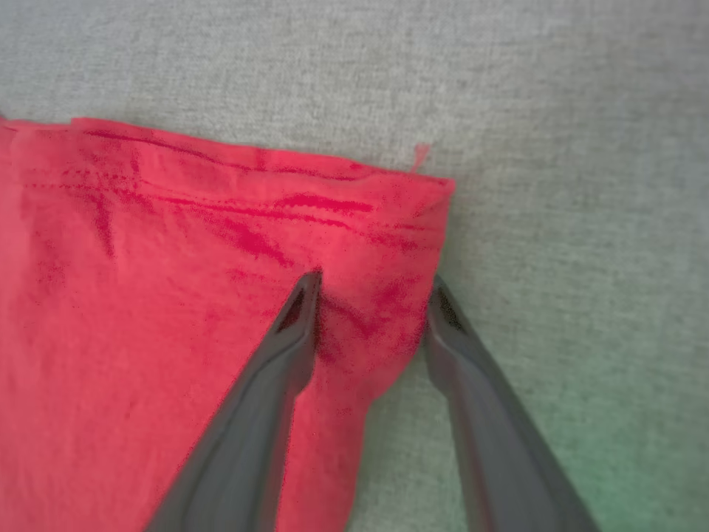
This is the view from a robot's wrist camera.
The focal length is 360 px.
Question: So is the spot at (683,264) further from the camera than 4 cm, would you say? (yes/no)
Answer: Yes

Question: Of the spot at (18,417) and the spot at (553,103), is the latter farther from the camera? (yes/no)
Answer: No

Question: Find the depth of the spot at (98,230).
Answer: Depth: 12.2 cm.

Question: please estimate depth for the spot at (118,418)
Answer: About 12.2 cm.

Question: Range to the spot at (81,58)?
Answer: Its depth is about 13.1 cm.

